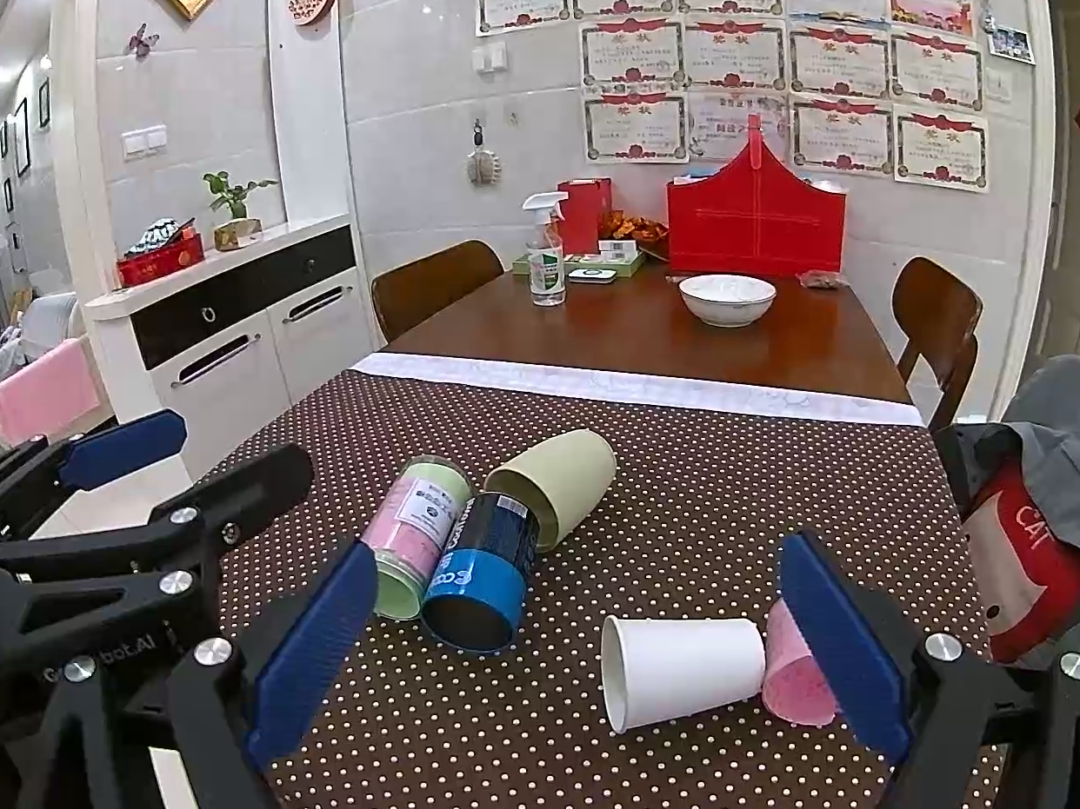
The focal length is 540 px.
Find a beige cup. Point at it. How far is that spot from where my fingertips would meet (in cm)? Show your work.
Where the fingertips would meet: pixel (581, 540), depth: about 12.9 cm
Beige cup: pixel (563, 476), depth: about 41.3 cm
Ahead = object depth - fingertip depth = 41.3 - 12.9 = 28.4 cm
Right of the fingertips: about -1.2 cm
Down from the fingertips: about 2.8 cm
Total distance = sqrt(ahead^2 + right^2 + down^2) = sqrt(28.4^2 + (-1.2)^2 + 2.8^2) = 28.6 cm
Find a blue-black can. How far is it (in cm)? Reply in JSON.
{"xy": [476, 593], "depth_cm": 31.1}
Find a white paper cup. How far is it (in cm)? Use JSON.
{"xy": [663, 668], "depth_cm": 25.6}
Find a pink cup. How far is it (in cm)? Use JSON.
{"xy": [799, 696], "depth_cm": 26.0}
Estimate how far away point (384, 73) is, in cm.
138.5
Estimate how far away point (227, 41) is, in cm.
123.8
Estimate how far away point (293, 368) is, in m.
1.47
